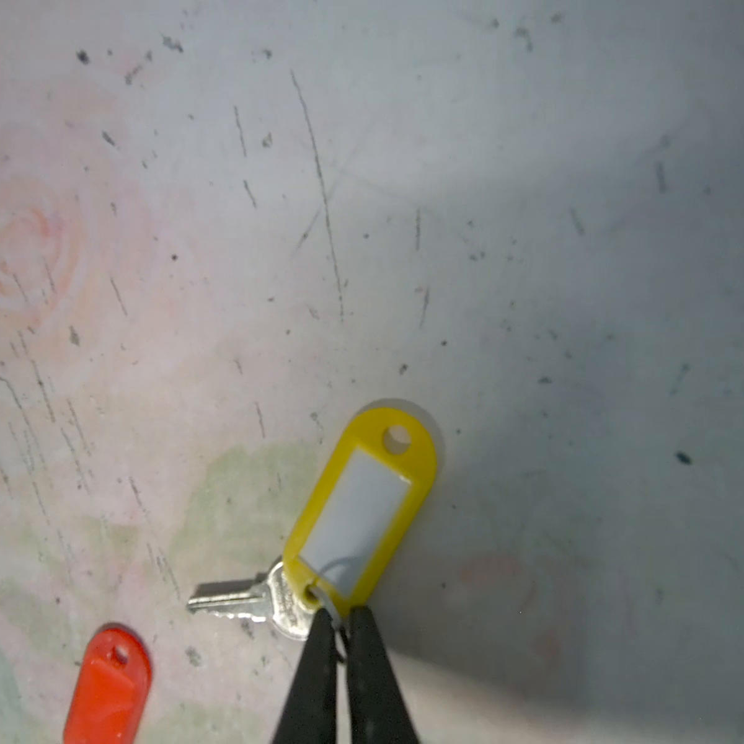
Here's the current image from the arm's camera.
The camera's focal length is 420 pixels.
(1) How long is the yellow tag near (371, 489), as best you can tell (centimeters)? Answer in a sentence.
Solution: Taking its longest dimension, the yellow tag near (371, 489) measures about 5.0cm.
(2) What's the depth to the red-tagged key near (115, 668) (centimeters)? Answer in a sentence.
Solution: The camera sees the red-tagged key near (115, 668) at a depth of 12.1cm.
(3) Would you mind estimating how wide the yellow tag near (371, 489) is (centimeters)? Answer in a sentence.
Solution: From the image, the width of the yellow tag near (371, 489) is estimated at 2.2cm.
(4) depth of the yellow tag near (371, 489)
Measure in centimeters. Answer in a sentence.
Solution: The yellow tag near (371, 489) is at a depth of 9.6cm.
